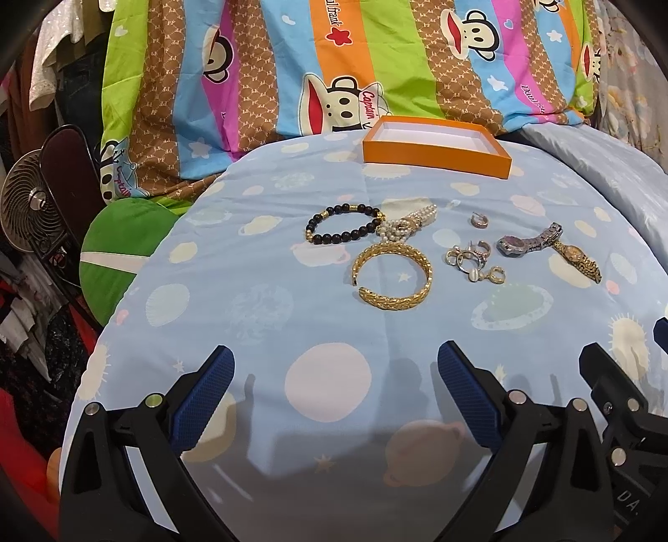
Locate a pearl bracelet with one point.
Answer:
(407,223)

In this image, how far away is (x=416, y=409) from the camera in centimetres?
11.2

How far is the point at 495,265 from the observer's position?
172 millimetres

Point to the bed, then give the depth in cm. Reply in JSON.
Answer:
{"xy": [259, 309], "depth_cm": 17.3}

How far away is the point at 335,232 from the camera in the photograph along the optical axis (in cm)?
22.8

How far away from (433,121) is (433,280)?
413 millimetres

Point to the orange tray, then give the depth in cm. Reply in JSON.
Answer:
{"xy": [434, 156], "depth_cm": 29.5}

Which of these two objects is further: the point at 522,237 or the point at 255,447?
the point at 522,237

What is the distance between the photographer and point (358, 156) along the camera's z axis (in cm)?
35.2

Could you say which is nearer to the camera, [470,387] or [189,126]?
[470,387]

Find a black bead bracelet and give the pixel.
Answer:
[343, 223]

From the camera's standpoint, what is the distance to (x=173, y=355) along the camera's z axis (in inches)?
5.91

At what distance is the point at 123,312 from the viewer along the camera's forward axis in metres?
0.185

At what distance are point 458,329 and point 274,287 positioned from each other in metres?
0.131

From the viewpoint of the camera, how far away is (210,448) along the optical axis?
0.342 ft

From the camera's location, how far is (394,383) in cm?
12.5

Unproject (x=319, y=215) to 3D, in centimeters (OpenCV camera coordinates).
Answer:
(-1.3, -5.3, 24.1)

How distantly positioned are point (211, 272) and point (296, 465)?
0.170 metres

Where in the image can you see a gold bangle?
(393,277)

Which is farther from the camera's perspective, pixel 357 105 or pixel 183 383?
pixel 357 105

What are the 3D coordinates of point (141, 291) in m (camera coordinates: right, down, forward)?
(-0.191, 0.021, 0.204)

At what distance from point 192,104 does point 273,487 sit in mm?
692
